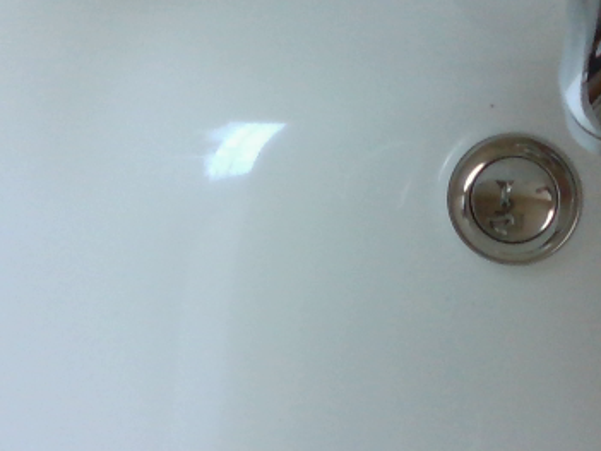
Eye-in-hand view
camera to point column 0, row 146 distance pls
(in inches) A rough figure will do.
12

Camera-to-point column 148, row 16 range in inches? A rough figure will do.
12

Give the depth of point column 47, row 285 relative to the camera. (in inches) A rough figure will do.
12

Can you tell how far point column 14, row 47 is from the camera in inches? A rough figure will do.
12

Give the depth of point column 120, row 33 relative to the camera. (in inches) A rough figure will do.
12

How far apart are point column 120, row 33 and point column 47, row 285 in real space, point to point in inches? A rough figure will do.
3

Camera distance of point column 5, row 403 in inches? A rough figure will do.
12

